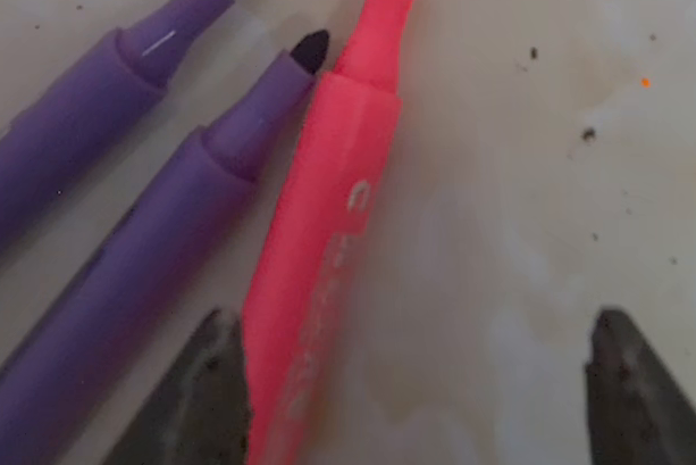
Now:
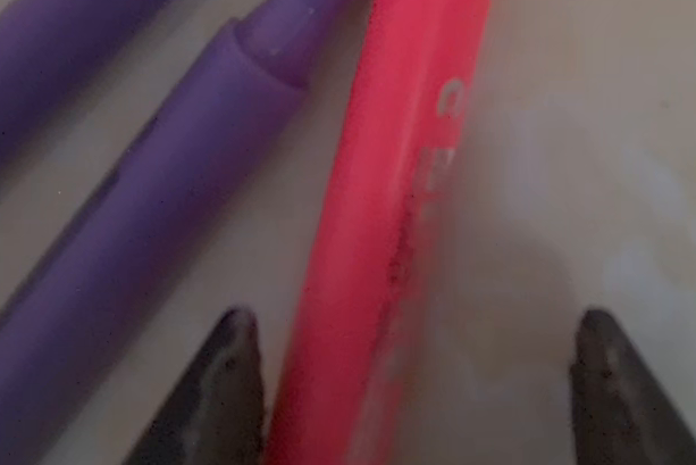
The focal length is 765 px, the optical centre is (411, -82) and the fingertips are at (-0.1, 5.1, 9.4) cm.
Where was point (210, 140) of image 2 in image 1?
[178, 225]
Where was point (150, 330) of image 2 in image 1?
[119, 389]
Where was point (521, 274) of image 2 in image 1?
[420, 335]
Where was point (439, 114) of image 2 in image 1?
[350, 208]
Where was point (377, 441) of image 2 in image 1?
out of view
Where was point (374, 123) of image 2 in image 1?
[305, 210]
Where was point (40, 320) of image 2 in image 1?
[31, 378]
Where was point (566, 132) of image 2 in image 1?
[458, 218]
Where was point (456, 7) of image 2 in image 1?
[370, 126]
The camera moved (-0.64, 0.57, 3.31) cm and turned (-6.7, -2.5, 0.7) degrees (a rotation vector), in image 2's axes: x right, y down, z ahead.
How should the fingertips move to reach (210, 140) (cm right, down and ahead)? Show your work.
Same point in image 1: (178, 225)
Lens distortion: small, but non-square pixels can throw off triangulation
Estimated depth: about 9.9 cm
Right of the camera: about -2.6 cm
Down from the camera: about 2.7 cm
From the fingertips = (right, down, depth) - fingertips = (-2.6, 2.7, 9.9) - (-0.1, 5.1, 9.4) = (-2.5, -2.4, 0.5) cm
Between the fingers? no
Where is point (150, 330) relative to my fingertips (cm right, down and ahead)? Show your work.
Same point in image 1: (119, 389)
Lens distortion: small, but non-square pixels can throw off triangulation
Estimated depth: about 11.0 cm
Right of the camera: about -3.7 cm
Down from the camera: about 5.5 cm
From the fingertips = (right, down, depth) - fingertips = (-3.7, 5.5, 11.0) - (-0.1, 5.1, 9.4) = (-3.6, 0.4, 1.6) cm
Between the fingers? maybe
